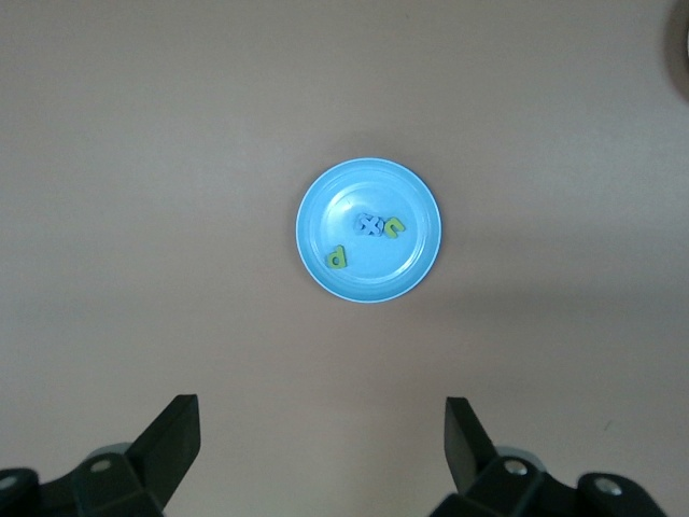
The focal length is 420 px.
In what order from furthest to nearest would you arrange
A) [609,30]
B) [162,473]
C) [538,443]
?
[538,443], [609,30], [162,473]

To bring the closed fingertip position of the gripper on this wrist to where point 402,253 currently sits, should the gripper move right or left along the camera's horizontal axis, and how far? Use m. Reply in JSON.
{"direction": "right", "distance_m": 0.087}

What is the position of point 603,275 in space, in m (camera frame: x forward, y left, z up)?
(0.586, -0.361, -0.017)

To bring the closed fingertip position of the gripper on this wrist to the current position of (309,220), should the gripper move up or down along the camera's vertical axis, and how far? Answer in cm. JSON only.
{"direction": "up", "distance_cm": 12.2}

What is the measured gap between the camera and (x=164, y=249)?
61.8 cm

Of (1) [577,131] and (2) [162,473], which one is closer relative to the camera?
(2) [162,473]

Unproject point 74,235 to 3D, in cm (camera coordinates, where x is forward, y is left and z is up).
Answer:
(62.2, 41.1, 4.2)

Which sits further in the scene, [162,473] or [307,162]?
[307,162]

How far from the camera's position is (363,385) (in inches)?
24.81

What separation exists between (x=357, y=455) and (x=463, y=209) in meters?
0.41

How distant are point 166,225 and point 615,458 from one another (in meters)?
0.76

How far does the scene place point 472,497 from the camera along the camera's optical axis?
0.292 feet

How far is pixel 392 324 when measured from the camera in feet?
2.02

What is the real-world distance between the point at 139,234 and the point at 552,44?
2.080 feet

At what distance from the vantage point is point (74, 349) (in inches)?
25.56

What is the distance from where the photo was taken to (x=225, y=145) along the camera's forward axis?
591 millimetres

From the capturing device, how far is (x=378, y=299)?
585 millimetres

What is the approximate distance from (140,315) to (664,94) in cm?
80.1

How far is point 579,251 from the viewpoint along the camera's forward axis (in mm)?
583

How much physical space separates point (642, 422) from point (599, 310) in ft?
0.61

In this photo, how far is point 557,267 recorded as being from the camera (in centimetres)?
58.8

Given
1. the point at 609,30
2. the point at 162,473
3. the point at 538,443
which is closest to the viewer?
the point at 162,473

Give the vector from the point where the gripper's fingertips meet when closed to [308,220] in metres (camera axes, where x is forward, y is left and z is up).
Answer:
(0.421, 0.045, 0.122)

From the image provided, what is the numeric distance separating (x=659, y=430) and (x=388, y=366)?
16.23 inches

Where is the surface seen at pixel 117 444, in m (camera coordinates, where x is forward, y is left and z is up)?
(0.669, 0.372, -0.293)

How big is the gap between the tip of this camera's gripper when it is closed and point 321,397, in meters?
0.49
